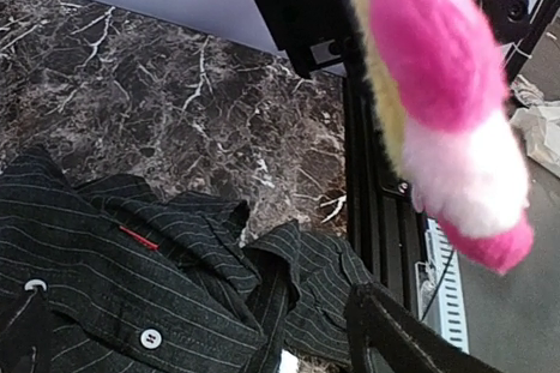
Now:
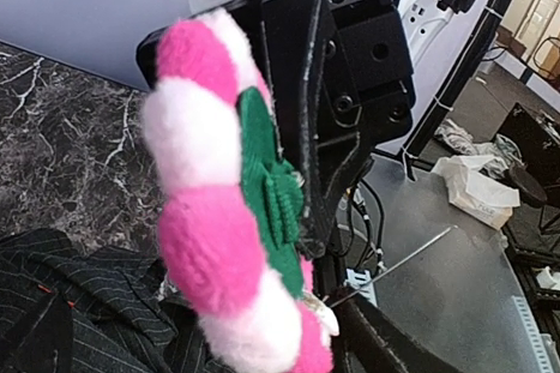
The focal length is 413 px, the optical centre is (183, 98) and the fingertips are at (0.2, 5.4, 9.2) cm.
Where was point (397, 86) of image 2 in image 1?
out of view
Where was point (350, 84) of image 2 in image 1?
out of view
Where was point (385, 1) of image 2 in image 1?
out of view
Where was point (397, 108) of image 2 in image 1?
[514, 8]
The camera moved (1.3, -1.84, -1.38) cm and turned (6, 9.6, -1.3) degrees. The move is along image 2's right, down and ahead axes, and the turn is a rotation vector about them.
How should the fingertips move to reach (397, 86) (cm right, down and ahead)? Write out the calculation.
Same point in image 1: out of view, so can't triangulate
Depth by eye: about 13.8 cm
Right of the camera: about 7.9 cm
Down from the camera: about -0.4 cm
Offset = (right, down, depth) - fingertips = (7.9, -0.4, 13.8) - (0.2, 5.4, 9.2) = (7.7, -5.8, 4.6) cm
Between the fingers? no
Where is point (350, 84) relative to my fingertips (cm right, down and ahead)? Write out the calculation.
Same point in image 1: out of view, so can't triangulate
Depth by eye: about 13.2 cm
Right of the camera: about 5.7 cm
Down from the camera: about -0.5 cm
Offset = (right, down, depth) - fingertips = (5.7, -0.5, 13.2) - (0.2, 5.4, 9.2) = (5.5, -5.9, 4.0) cm
Between the fingers? no
